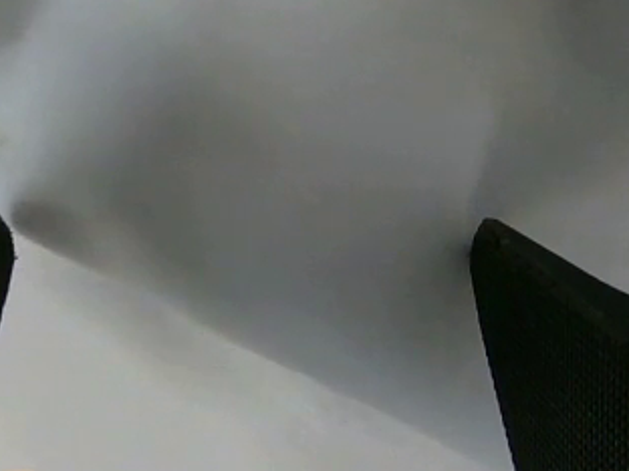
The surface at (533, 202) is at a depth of 16 cm.
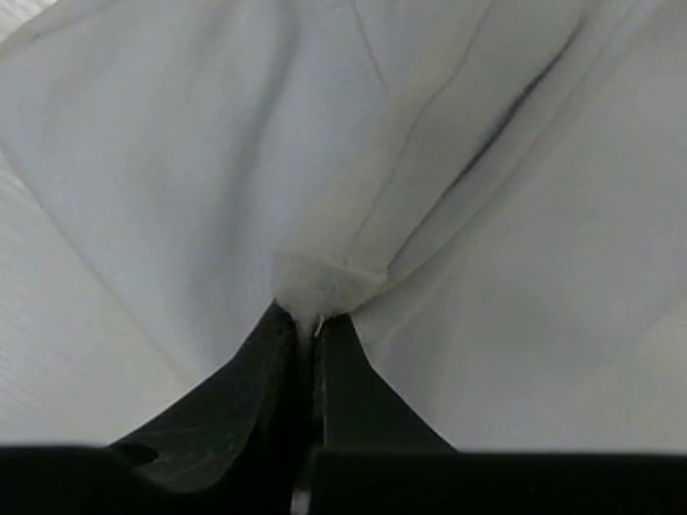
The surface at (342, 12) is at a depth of 21 cm.
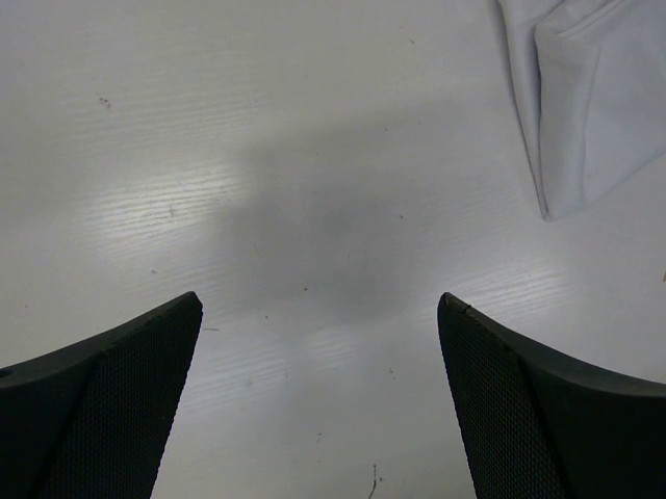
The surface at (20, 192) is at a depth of 26 cm.
